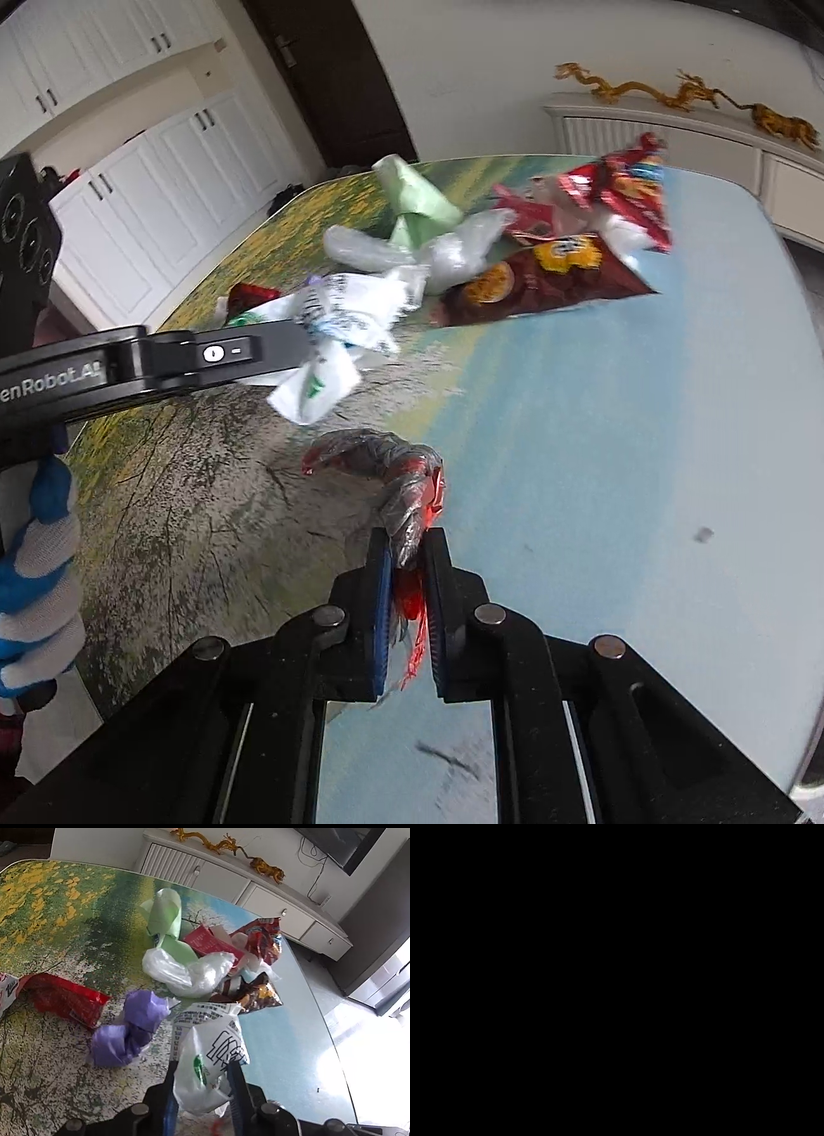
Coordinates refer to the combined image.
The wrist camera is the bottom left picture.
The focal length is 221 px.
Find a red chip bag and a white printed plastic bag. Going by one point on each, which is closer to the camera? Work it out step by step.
Red chip bag: pixel (262, 940), depth ≈ 26.0 cm
White printed plastic bag: pixel (212, 1066), depth ≈ 11.7 cm
Comparison: 11.7 < 26.0
Answer: white printed plastic bag
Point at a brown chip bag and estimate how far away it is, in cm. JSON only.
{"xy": [255, 994], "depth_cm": 21.7}
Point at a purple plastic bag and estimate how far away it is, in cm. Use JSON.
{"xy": [133, 1033], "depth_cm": 14.3}
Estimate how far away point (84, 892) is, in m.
0.246
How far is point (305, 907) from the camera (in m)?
1.258
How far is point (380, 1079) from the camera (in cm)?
130.1
